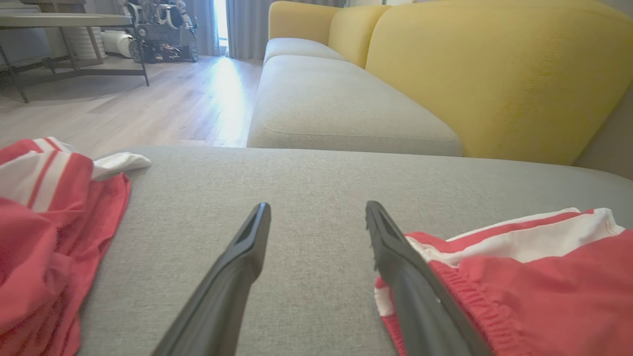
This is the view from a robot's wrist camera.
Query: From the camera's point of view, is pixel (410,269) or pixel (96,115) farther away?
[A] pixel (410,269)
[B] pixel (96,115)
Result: [B] pixel (96,115)
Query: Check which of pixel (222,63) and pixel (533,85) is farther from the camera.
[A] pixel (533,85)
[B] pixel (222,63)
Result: [B] pixel (222,63)
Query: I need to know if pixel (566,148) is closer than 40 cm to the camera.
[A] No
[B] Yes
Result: [A] No
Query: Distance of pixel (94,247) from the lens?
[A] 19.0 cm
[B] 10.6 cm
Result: [A] 19.0 cm
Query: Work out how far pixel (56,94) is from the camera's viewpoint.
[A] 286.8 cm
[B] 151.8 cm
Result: [B] 151.8 cm
